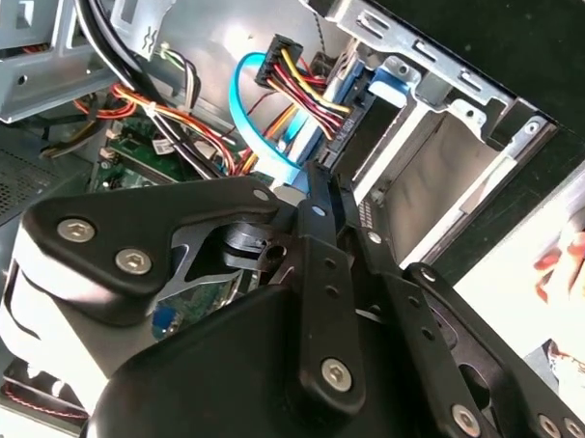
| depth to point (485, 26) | 135 mm |
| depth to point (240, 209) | 106 mm |
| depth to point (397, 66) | 159 mm |
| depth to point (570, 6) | 129 mm |
